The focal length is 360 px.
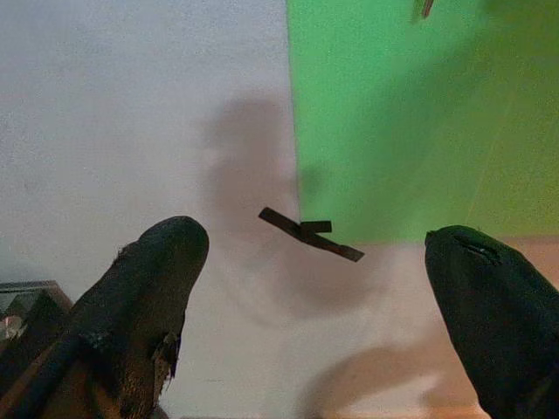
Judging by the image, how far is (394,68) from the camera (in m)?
0.255

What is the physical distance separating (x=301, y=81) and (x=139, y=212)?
201 millimetres

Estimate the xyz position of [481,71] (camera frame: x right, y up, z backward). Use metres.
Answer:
(0.142, 0.099, -0.254)

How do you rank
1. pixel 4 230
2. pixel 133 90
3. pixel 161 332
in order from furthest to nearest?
pixel 4 230, pixel 133 90, pixel 161 332

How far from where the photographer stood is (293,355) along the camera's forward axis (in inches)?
20.72

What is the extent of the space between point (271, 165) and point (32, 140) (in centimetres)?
20.1

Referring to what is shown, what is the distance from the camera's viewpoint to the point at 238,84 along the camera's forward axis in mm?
266

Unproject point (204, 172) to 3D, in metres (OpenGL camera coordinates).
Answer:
(-0.070, 0.033, -0.317)

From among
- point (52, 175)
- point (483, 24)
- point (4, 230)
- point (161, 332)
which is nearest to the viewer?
point (161, 332)

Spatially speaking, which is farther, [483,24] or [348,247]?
[348,247]

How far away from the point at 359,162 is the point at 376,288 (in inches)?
7.03

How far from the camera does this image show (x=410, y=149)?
11.72 inches

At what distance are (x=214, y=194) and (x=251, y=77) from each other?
116mm

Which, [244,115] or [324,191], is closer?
[244,115]

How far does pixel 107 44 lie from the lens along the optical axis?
0.248 metres

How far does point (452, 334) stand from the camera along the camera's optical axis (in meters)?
0.084

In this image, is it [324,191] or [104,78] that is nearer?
[104,78]

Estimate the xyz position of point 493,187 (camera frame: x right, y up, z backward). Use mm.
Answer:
(190, 20, -321)

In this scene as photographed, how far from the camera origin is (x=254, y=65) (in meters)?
0.256

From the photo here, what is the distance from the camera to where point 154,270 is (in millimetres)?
71

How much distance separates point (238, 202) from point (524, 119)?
0.248 meters

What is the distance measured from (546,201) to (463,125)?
0.128 meters

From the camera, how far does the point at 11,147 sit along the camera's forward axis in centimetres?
30.1
